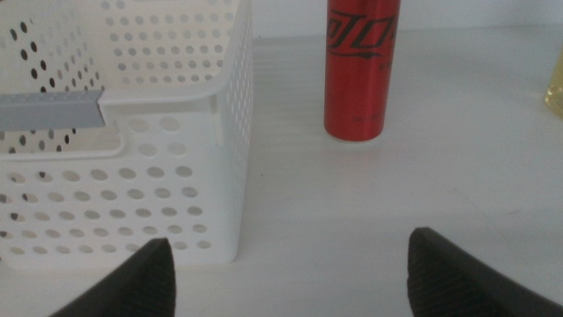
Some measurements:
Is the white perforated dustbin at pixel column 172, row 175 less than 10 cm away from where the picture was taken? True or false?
False
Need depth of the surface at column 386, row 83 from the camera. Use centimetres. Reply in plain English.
The camera sees the surface at column 386, row 83 at a depth of 34.3 cm.
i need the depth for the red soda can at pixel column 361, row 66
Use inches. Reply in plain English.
Along the camera's viewing axis, the red soda can at pixel column 361, row 66 is 12.7 in out.
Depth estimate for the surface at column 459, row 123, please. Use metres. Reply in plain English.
The z-distance from the camera to the surface at column 459, row 123 is 0.402 m.
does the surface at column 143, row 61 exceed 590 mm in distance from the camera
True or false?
False
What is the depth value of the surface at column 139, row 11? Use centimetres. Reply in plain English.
Looking through the camera, the surface at column 139, row 11 is about 40.7 cm away.
